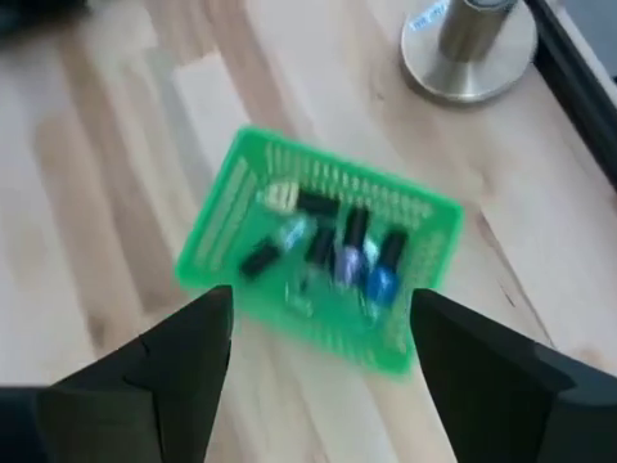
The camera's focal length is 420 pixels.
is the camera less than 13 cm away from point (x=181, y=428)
Yes.

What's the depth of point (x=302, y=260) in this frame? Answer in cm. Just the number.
30.8

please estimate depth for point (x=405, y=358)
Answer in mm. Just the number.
249

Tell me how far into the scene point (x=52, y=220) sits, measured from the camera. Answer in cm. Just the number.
31.8

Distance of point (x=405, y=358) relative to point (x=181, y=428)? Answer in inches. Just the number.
7.9

